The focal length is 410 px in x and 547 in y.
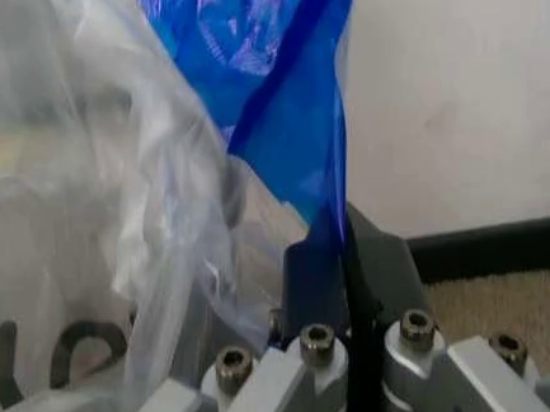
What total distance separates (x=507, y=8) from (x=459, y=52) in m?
0.05

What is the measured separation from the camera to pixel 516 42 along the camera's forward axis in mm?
361

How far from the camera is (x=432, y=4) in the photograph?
0.35 metres

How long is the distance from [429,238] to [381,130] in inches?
4.63

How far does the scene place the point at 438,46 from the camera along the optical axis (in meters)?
0.36

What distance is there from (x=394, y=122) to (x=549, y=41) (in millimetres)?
145

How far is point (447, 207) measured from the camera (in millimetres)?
433

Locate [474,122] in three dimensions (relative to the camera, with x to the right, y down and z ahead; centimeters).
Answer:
(19.3, -6.0, 39.2)

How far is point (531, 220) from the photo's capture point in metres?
0.44

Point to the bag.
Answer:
[43, 171]

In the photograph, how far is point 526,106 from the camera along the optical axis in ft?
1.26

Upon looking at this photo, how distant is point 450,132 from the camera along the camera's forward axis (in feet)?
1.30

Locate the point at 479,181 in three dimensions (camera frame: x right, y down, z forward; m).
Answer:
(0.213, -0.019, 0.418)

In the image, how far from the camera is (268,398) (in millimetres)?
70
